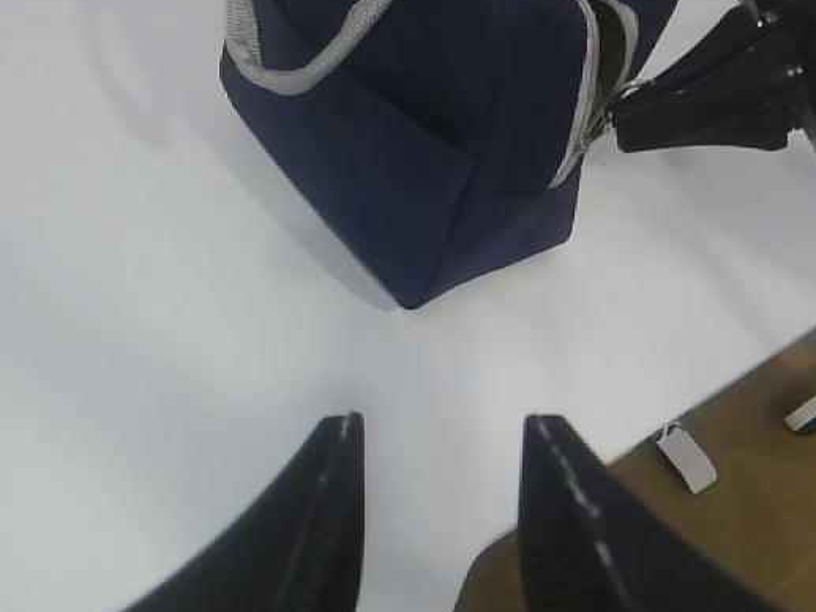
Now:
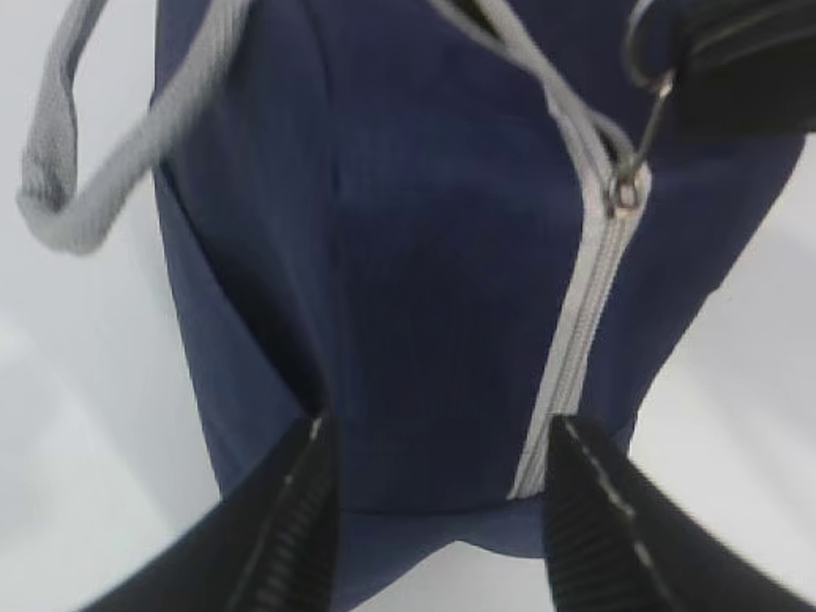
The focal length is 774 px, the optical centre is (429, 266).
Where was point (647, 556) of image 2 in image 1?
on the gripper
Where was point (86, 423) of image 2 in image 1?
[197, 239]
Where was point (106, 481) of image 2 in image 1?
[216, 272]
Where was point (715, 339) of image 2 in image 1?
[637, 175]
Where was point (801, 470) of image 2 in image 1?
[696, 256]
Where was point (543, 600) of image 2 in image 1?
[511, 334]
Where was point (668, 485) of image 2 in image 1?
[598, 267]
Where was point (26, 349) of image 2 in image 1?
[149, 196]
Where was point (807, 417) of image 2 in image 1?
[704, 223]
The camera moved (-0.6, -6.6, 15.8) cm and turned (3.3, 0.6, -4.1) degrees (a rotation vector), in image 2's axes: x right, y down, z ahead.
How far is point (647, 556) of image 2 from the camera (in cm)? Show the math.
Match in image 1: it moves with the camera, so can't triangulate
Estimated depth: about 7.9 cm
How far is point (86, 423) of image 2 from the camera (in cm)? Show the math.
Match in image 1: (197, 239)
Lens distortion: small
Without the rotation = (197, 239) rotated by (-3.3, -0.6, 4.1) degrees = (189, 267)
Disparity in y = 267 - 423 = -156 px
Pixels from centre = 267 - 266 = 1 px
Depth = (focal length * move down - pixels from centre * move ahead) / disparity = (774 * (-6.6) - 1 * 15.8) / (-156) = (-5108.4 - 15.8) / (-156) = -5124.2 / (-156) = 32.8 cm
